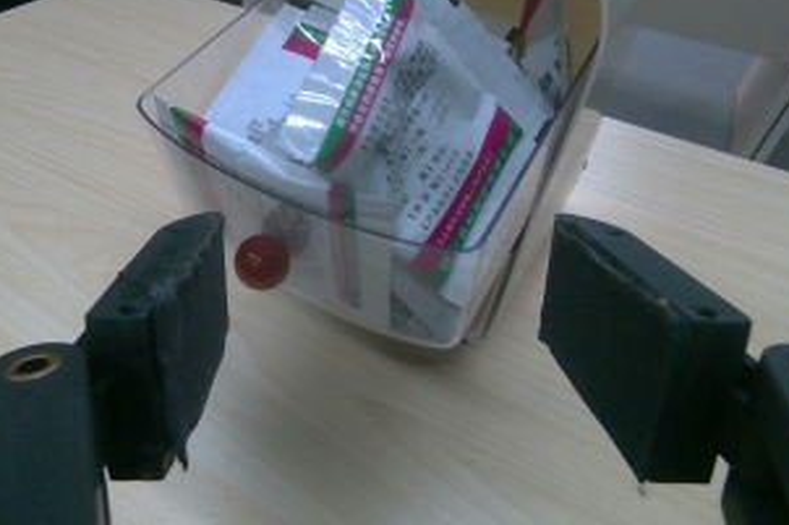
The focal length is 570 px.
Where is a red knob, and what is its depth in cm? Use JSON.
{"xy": [262, 257], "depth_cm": 16.9}
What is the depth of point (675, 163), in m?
0.428
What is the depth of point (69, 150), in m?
0.404
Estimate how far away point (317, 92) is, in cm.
13.6
